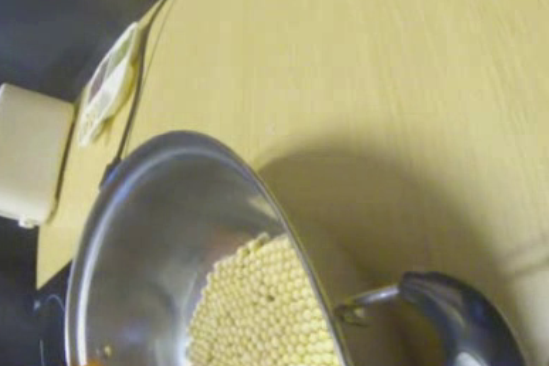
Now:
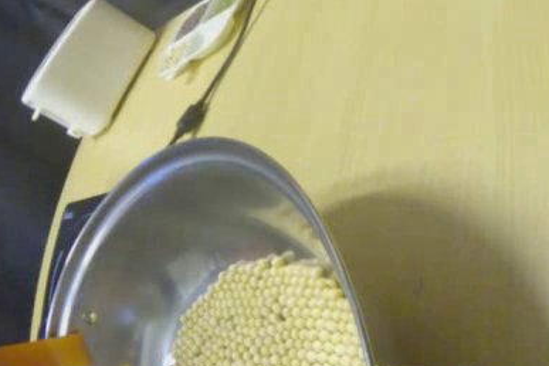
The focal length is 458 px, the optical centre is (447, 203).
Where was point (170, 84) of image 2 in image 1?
[92, 149]
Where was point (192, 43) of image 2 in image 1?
[101, 102]
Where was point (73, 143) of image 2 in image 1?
[30, 234]
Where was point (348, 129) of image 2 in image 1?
[244, 139]
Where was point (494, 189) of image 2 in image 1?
[395, 157]
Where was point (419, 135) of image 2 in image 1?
[309, 123]
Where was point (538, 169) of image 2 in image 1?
[436, 121]
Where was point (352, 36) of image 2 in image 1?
[233, 45]
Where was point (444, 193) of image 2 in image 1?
[346, 177]
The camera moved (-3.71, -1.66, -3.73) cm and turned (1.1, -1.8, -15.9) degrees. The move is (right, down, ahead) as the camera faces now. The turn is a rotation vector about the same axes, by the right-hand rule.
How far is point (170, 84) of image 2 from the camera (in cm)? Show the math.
Match in image 1: (92, 149)
Lens distortion: too large to triangulate
Depth by eye ~ 53.2 cm
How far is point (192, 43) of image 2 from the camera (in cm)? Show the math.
Match in image 1: (101, 102)
Lens distortion: too large to triangulate
Depth by eye ~ 52.2 cm
